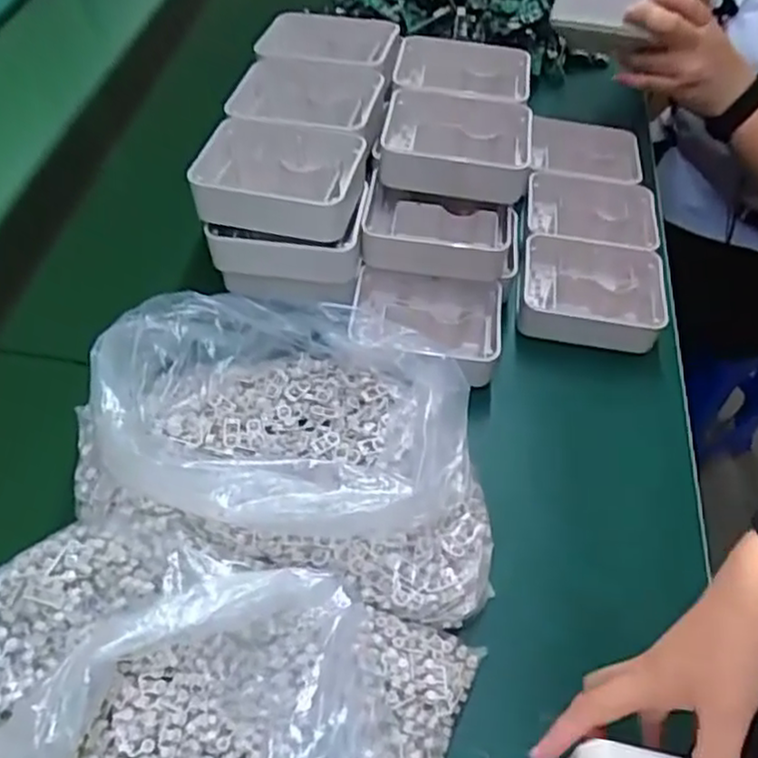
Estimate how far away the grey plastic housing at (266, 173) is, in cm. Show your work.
Endpoints: (188, 169), (360, 197)
True size ≈ 14.3 cm
Size in the image = sqrt((360 - 188)^2 + (197 - 169)^2) = 174 px
Focal length ≈ 700 px
Depth = focal length * true size / size in the image = 700 * 14.3 / 174 = 57.5 cm
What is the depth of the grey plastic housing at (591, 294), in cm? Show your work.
Endpoints: (519, 287), (668, 309)
True size ≈ 13.9 cm
Size in the image = sqrt((668 - 519)^2 + (309 - 287)^2) = 151 px
Depth = focal length * true size / size in the image = 700 * 13.9 / 151 = 64.4 cm
